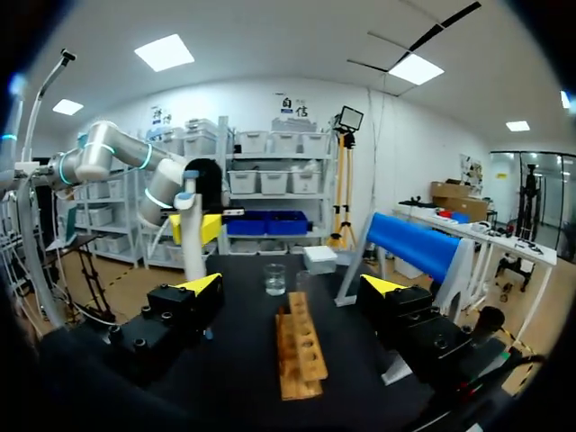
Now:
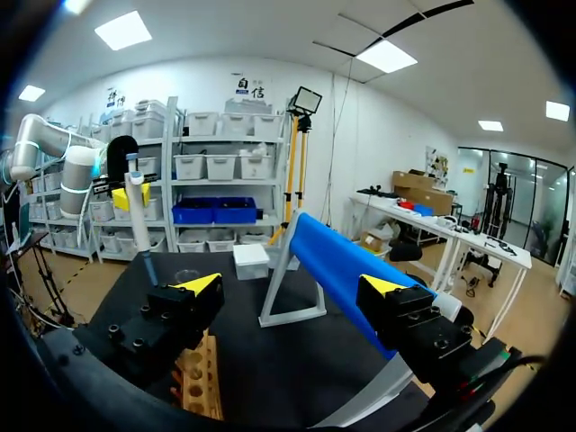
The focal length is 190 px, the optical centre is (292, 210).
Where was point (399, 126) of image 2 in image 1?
[433, 136]
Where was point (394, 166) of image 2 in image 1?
[431, 176]
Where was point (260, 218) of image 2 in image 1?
[310, 230]
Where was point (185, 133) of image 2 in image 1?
[237, 150]
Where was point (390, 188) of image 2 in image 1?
[428, 199]
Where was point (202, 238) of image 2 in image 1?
[252, 248]
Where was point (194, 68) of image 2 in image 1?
[238, 89]
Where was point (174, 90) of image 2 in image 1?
[219, 109]
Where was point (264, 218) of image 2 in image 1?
[313, 230]
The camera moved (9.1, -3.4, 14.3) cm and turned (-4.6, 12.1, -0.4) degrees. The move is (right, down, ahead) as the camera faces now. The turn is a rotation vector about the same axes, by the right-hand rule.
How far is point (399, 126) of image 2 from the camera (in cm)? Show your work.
In image 1: (433, 136)
Lens distortion: too large to triangulate
Depth by eye ≈ 286.2 cm
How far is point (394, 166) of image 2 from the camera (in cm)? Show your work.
In image 1: (431, 176)
Lens distortion: too large to triangulate
Depth by eye ≈ 300.3 cm
